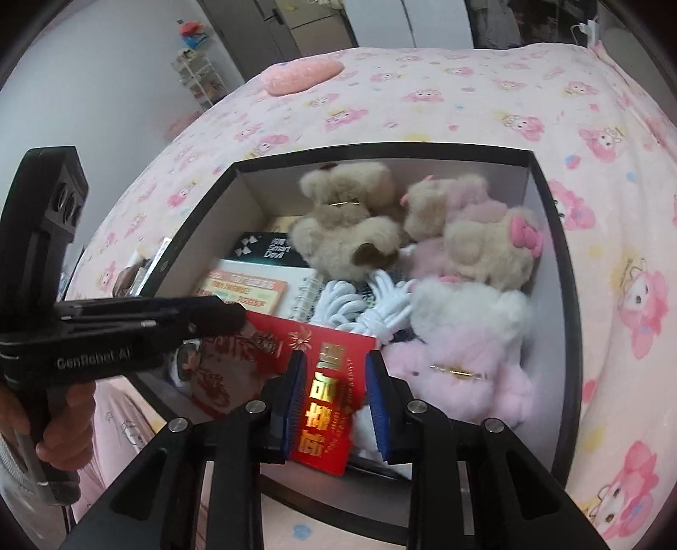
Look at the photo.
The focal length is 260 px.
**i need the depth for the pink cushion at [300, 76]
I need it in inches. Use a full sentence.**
The camera sees the pink cushion at [300, 76] at a depth of 23.4 inches.

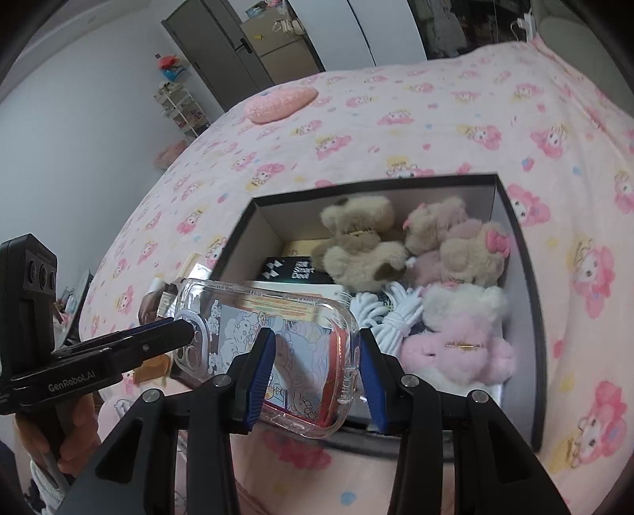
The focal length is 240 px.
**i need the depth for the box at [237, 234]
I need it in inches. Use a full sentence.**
The camera sees the box at [237, 234] at a depth of 11.2 inches.

